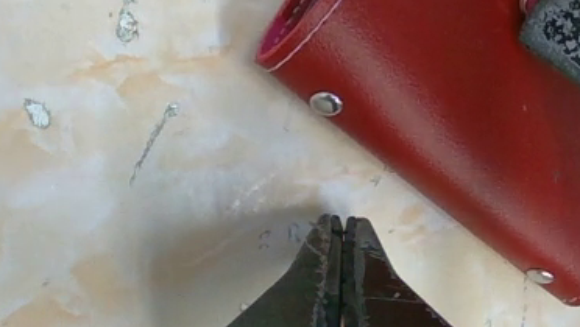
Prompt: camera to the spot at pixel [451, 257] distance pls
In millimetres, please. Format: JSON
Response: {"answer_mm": 168}

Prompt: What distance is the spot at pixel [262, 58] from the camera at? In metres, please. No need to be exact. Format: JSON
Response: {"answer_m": 0.13}

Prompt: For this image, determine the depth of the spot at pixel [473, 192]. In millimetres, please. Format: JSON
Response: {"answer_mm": 148}

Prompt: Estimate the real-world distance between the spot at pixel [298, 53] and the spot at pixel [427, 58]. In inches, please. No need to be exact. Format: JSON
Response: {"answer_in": 1}

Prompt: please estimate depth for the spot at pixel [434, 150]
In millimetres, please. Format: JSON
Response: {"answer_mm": 143}

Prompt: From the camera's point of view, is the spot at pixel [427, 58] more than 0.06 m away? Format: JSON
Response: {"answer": true}

